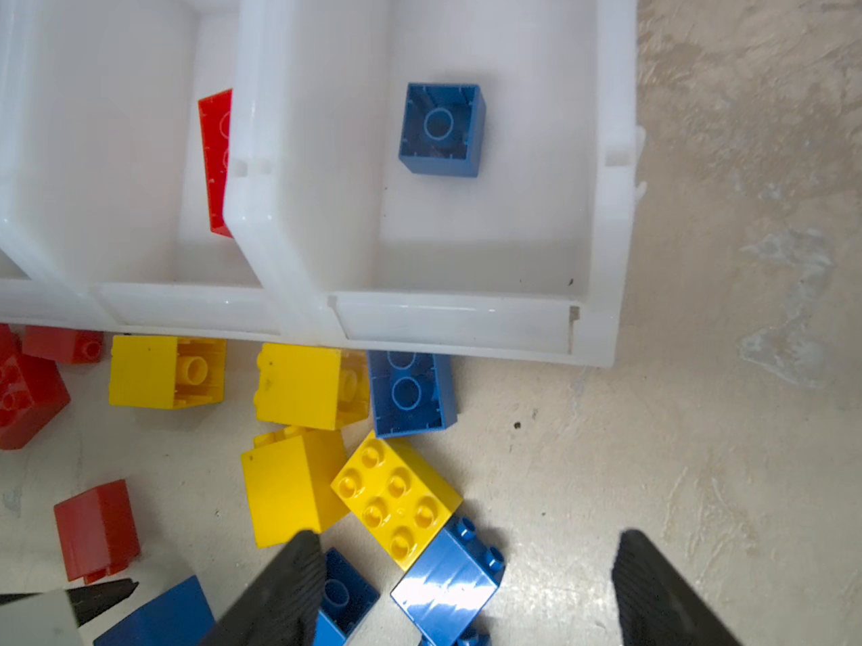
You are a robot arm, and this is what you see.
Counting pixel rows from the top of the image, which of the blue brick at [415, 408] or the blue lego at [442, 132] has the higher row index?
the blue brick
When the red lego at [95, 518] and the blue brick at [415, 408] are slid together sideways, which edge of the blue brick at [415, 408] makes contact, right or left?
left
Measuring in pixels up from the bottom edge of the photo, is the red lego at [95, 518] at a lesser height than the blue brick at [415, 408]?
yes
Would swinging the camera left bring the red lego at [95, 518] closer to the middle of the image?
yes
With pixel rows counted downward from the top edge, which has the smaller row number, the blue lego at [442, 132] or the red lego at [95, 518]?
the blue lego
